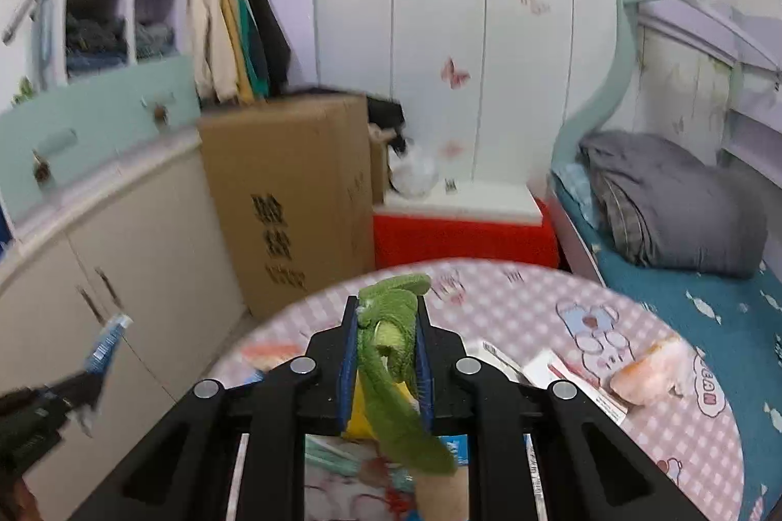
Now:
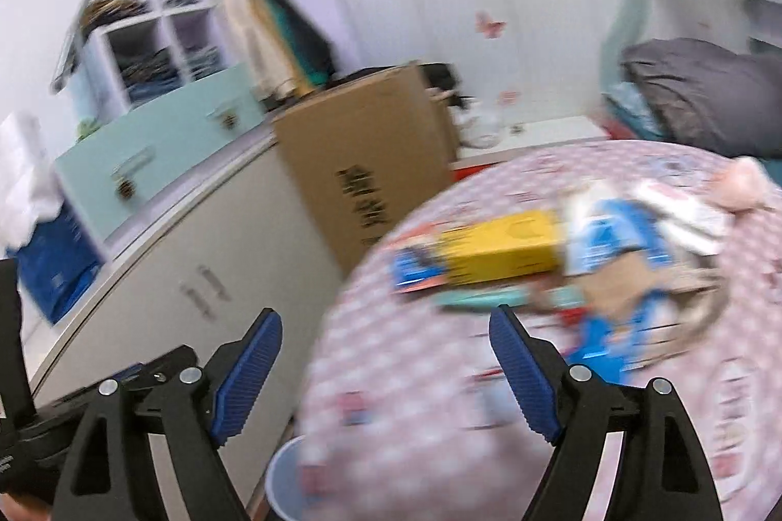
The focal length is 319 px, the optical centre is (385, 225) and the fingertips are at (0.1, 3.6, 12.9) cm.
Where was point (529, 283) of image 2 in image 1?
[365, 453]
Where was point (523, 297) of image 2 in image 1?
[355, 465]
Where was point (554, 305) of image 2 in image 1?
[383, 484]
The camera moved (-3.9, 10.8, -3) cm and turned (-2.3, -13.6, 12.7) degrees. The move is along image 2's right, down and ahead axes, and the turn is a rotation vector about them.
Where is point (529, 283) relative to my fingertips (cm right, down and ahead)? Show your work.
Same point in image 1: (365, 453)
Lens distortion: too large to triangulate
Depth by eye ≈ 21.9 cm
Right of the camera ≈ 10.8 cm
Down from the camera ≈ 4.4 cm
From the fingertips = (right, down, depth) - fingertips = (10.8, 4.4, 21.9) - (0.1, 3.6, 12.9) = (10.7, 0.8, 9.0) cm
Would closing now pinch that exact spot? no
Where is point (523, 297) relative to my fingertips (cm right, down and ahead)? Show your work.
Same point in image 1: (355, 465)
Lens distortion: too large to triangulate
Depth by eye ≈ 20.9 cm
Right of the camera ≈ 9.8 cm
Down from the camera ≈ 5.2 cm
From the fingertips = (right, down, depth) - fingertips = (9.8, 5.2, 20.9) - (0.1, 3.6, 12.9) = (9.7, 1.6, 8.0) cm
Would closing now pinch that exact spot? no
